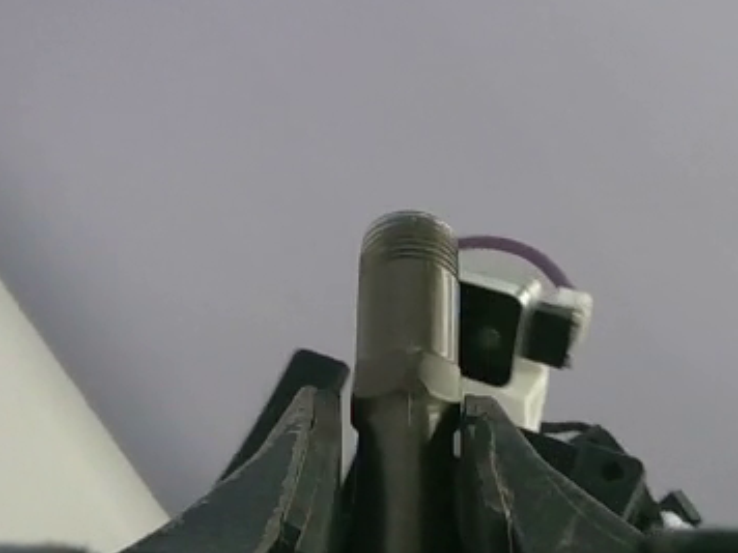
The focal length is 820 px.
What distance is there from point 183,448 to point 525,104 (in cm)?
48.7

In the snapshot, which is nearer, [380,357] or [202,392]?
[380,357]

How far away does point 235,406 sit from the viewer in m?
0.829

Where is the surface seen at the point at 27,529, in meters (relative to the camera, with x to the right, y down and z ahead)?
(-0.245, 0.182, 0.591)

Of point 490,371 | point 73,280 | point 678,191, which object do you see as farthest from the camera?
point 73,280

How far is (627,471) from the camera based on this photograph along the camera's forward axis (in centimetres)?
26.0

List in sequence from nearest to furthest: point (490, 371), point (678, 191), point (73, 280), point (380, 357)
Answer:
point (380, 357), point (490, 371), point (678, 191), point (73, 280)

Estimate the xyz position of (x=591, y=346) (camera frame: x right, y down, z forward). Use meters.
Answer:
(0.223, 0.071, 0.799)

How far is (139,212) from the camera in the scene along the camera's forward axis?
2.737 ft

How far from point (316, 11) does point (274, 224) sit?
21.4 cm

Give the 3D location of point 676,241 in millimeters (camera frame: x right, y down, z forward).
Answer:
(305, -35, 790)

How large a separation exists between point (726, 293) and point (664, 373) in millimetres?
101

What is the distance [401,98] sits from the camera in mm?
810

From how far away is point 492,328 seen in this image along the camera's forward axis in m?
0.308

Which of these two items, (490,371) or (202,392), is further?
(202,392)

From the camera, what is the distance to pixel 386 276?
152 millimetres

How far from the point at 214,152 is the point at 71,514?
36.9cm

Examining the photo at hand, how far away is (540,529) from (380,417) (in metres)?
0.049

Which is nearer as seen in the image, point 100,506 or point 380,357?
point 380,357

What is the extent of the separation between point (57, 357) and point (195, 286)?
0.526ft

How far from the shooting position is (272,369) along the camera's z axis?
82.6 centimetres

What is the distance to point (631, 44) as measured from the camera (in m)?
0.790

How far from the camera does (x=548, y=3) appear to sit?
0.796 m
